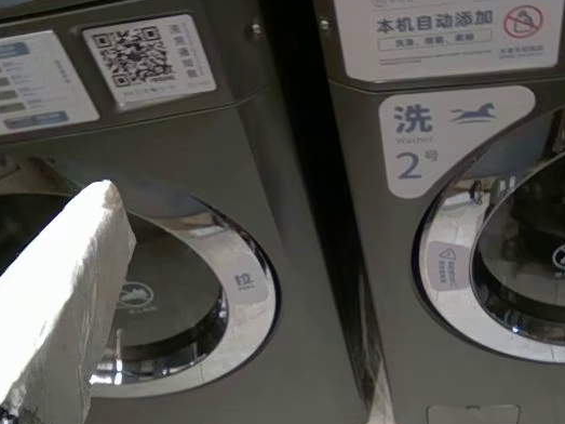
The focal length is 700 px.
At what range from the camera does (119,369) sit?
3.713 feet

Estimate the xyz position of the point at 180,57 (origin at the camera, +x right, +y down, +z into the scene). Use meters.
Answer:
(-0.096, -0.144, 0.670)

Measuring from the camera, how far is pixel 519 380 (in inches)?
44.00

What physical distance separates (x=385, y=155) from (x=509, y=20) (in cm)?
20.2

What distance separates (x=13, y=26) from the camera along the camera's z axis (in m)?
0.637

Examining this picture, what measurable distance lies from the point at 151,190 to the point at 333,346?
17.69 inches

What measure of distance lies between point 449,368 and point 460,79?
59.4 centimetres

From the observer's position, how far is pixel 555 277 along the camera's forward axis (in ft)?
3.024

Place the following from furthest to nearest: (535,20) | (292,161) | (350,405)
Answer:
(350,405), (292,161), (535,20)

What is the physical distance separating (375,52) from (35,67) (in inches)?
12.49

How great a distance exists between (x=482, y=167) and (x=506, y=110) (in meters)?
0.087

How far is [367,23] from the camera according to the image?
630 millimetres

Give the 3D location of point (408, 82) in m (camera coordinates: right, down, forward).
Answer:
(0.122, -0.125, 0.678)

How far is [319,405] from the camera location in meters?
1.248

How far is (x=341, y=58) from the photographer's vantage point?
675 millimetres

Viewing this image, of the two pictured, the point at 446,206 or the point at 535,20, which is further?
the point at 446,206

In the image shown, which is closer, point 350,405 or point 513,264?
point 513,264

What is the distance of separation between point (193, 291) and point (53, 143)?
32.0 centimetres

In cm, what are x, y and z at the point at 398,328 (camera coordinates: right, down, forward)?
(17.4, 17.7, 104.1)

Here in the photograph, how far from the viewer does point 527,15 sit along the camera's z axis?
1.991 ft

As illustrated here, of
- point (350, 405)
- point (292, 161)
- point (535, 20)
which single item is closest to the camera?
point (535, 20)

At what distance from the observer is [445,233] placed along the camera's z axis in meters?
0.854
